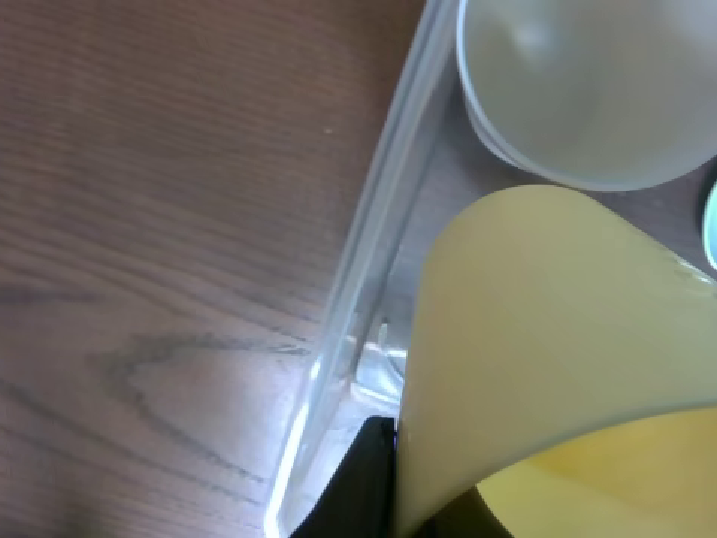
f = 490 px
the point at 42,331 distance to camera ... 23.6 centimeters
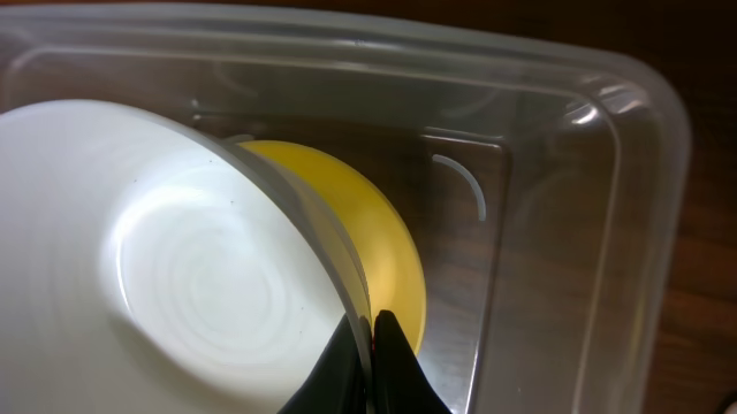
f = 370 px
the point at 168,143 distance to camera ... 10.8 centimeters
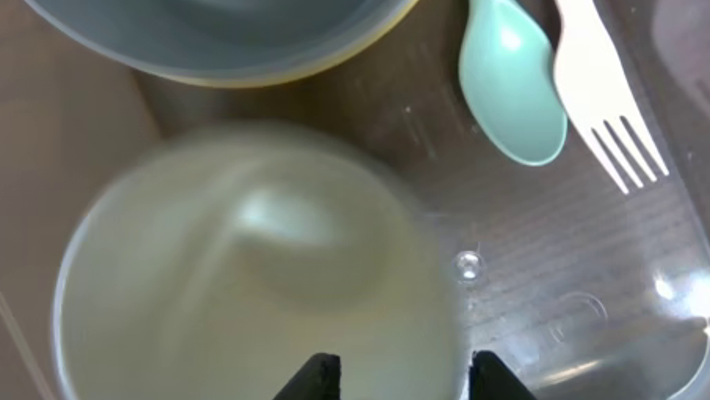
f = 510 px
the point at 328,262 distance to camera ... 17.5 centimeters
